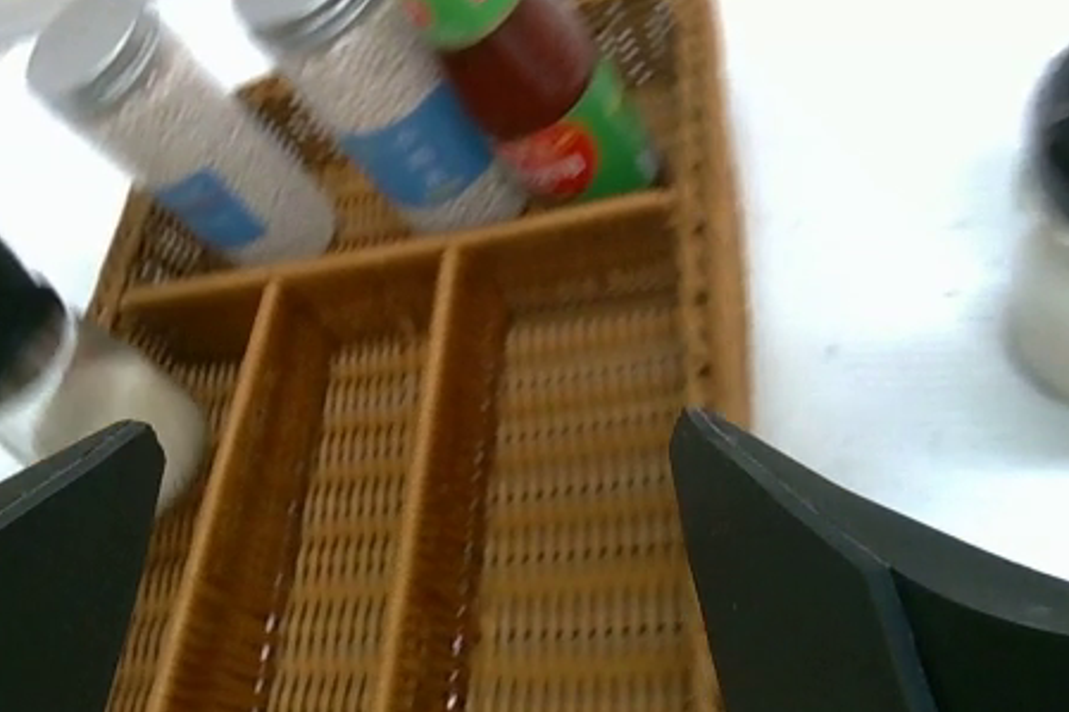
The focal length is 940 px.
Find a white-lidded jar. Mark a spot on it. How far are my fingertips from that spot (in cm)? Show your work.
Where the fingertips would meet: pixel (413, 437), depth ~ 14.9 cm
White-lidded jar: pixel (110, 67), depth ~ 35.2 cm
Ahead = object depth - fingertip depth = 35.2 - 14.9 = 20.3 cm
Right of the fingertips ~ -12.1 cm
Down from the fingertips ~ -11.3 cm
Total distance = sqrt(ahead**2 + right**2 + down**2) = sqrt(20.3**2 + (-12.1)**2 + (-11.3)**2) = 26.2 cm
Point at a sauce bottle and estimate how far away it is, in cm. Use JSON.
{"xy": [527, 70], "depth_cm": 30.6}
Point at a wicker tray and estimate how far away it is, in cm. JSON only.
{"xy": [417, 653], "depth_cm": 28.9}
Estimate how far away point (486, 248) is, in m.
0.354
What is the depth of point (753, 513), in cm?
11.1
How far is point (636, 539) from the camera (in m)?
0.312
